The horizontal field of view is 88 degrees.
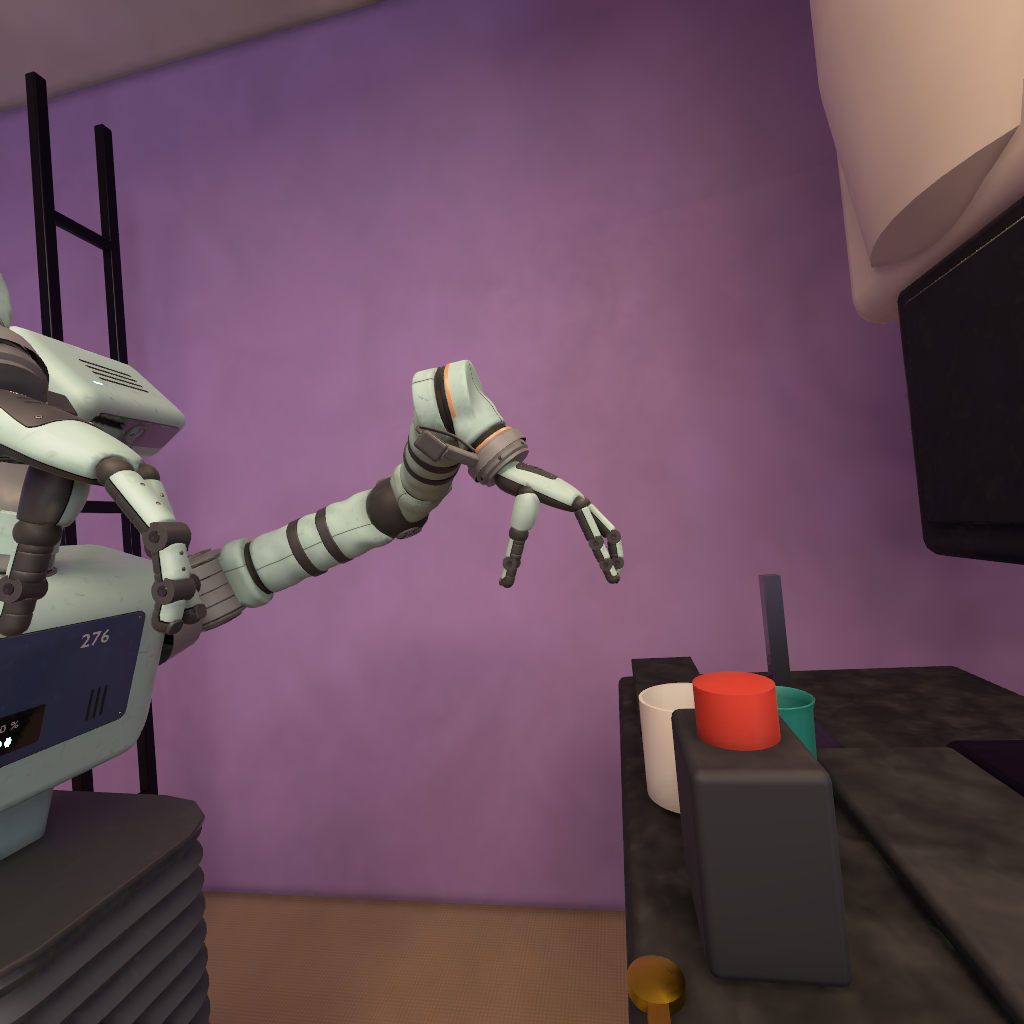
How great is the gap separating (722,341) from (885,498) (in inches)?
22.58

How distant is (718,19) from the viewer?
142.3 centimetres

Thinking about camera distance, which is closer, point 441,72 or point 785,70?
point 785,70

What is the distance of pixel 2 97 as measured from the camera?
1.82m

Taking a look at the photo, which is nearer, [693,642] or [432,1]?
[693,642]

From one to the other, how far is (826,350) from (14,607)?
5.243ft

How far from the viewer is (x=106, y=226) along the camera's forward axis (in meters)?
1.41

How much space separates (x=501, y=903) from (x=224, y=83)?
2.67 meters

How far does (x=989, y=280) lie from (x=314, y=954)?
1.94 m

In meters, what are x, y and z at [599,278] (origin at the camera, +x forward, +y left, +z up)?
(1.477, -0.244, 0.652)

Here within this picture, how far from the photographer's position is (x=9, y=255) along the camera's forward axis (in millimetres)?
1864

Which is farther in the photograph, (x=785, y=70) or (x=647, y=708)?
(x=785, y=70)

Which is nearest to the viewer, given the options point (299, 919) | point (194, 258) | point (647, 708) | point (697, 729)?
point (697, 729)

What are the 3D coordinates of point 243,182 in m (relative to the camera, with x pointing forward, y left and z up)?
(1.691, 0.858, 1.053)

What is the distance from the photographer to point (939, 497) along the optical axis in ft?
2.30

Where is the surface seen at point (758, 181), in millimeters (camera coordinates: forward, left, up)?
(1401, -653, 875)

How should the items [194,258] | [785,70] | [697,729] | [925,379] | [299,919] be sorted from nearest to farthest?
[697,729] → [925,379] → [785,70] → [299,919] → [194,258]

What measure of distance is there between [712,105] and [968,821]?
1.67m

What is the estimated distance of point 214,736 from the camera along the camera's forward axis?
169.2cm

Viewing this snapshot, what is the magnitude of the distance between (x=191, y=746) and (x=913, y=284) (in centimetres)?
215.1

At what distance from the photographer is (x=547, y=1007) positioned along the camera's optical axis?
1.18 meters

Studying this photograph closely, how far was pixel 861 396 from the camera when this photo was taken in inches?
53.12

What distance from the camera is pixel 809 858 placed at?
0.34 metres
